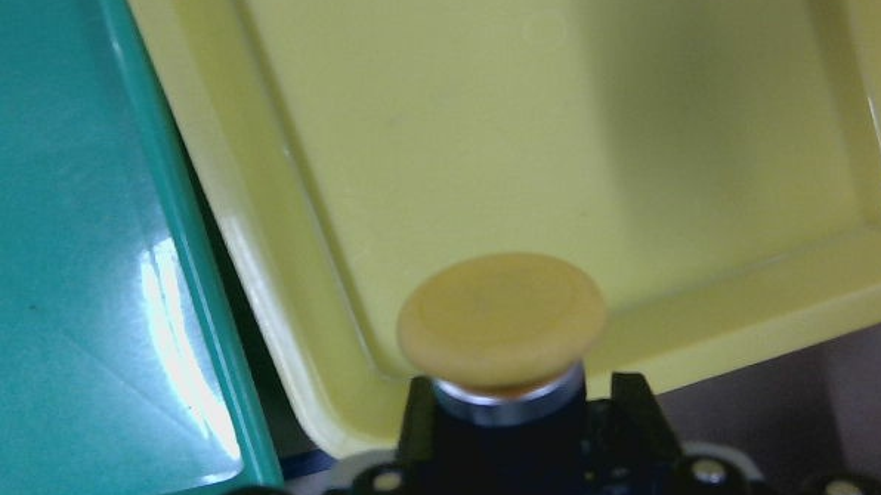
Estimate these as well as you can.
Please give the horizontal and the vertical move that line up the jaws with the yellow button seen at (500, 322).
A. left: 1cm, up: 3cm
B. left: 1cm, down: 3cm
A.
